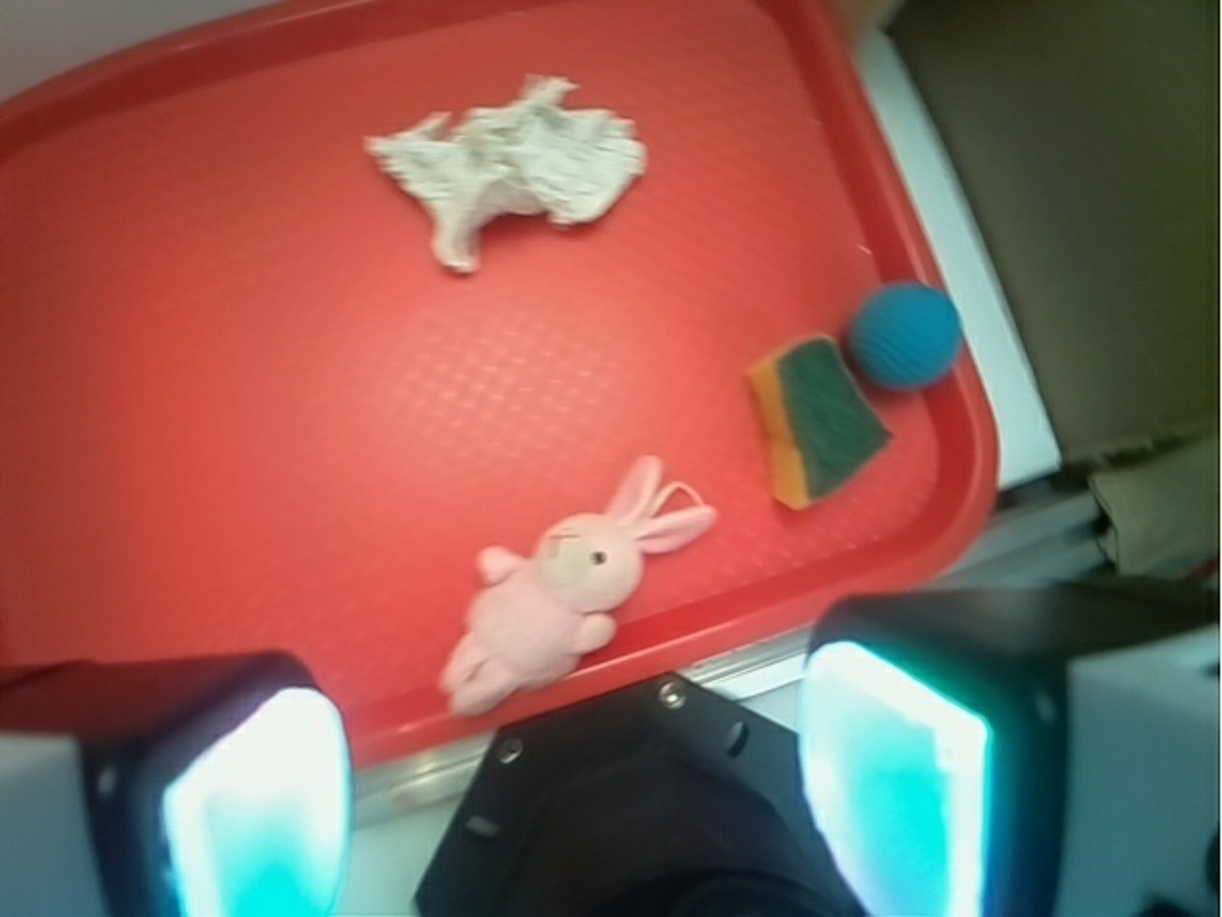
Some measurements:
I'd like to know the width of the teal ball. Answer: 3.8 cm
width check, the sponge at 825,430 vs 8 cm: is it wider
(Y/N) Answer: N
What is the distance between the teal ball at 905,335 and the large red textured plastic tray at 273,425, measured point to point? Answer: 23.6 cm
